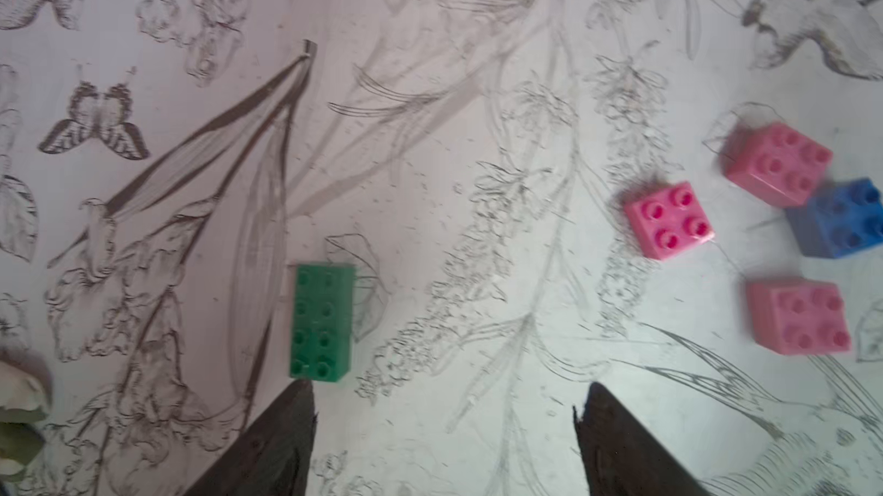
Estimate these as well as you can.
**What's the distance between the gripper's fingertips and the pink lego brick seen at 781,163?
(a) 47.6 cm (b) 229.9 cm (c) 21.7 cm (d) 104.6 cm**
(c)

**How far apart sideways are the gripper tips and the blue brick seen at 843,222, and in what direction?
(a) 20.8 cm right (b) 20.8 cm left**
(a)

**Please report the left/right offset of the green brick seen at 322,306 from the gripper.
(a) 7.6 cm left (b) 7.6 cm right**
(a)

**How far does the hand have to reach forward to get level with the green brick seen at 322,306?
(a) 28.4 cm (b) 17.4 cm (c) 10.6 cm (d) 46.3 cm**
(c)

**Forward distance along the gripper's pointing direction, fingertips to the blue brick seen at 843,222?
(a) 4.2 cm (b) 10.4 cm (c) 6.6 cm (d) 2.6 cm**
(b)

